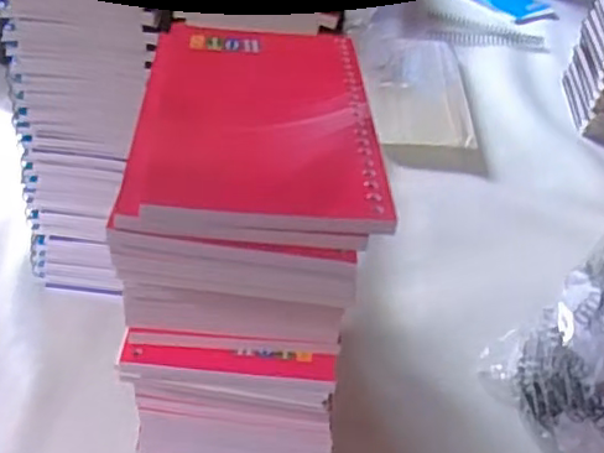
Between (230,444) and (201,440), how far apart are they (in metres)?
0.013

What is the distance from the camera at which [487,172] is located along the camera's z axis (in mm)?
733

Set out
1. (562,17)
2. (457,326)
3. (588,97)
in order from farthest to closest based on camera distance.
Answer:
(562,17), (588,97), (457,326)

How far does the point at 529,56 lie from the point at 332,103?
2.386 ft

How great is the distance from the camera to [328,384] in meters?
0.279

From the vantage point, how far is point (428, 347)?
54.8 centimetres

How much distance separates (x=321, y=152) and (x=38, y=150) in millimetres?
270

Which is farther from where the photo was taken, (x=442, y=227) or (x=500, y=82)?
(x=500, y=82)

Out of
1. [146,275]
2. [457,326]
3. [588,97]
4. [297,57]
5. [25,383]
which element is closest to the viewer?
[146,275]

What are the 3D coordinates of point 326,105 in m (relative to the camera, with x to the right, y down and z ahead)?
(0.009, -0.045, 0.281)

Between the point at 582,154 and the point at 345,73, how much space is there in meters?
0.531

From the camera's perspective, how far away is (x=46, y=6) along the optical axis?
0.408 metres

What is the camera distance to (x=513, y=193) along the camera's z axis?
2.339 ft

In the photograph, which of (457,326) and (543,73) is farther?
(543,73)

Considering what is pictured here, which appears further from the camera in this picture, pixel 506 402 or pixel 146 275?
pixel 506 402

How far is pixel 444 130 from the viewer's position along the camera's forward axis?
748mm

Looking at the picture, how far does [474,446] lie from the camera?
48.6cm

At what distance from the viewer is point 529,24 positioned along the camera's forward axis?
1014 millimetres

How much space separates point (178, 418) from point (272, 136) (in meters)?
0.128

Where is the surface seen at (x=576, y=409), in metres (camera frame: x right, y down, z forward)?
(0.164, 0.110, 0.455)

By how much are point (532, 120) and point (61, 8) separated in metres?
0.561

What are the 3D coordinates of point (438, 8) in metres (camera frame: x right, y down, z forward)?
(0.185, -0.296, 1.017)

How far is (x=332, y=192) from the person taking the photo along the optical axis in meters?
0.246
